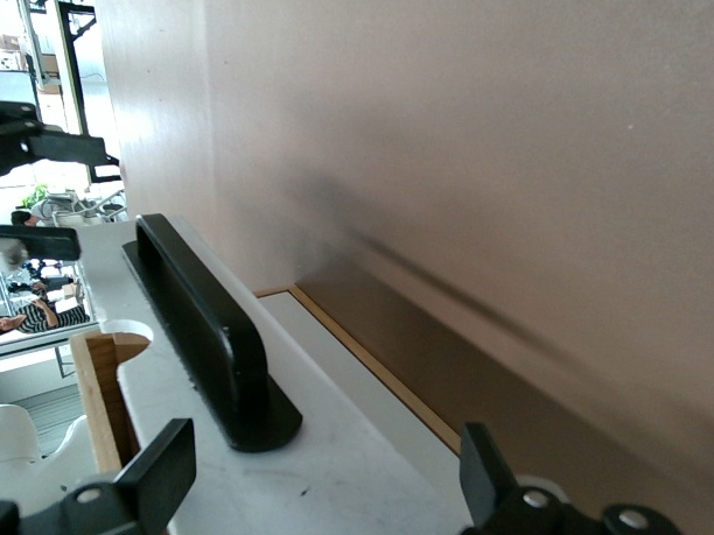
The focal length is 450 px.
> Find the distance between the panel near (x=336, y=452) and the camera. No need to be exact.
16 centimetres
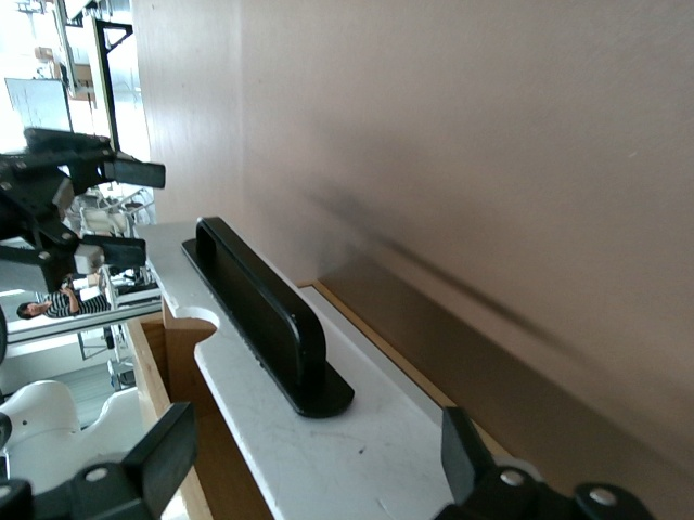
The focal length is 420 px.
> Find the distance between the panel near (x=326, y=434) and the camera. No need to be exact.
17 centimetres
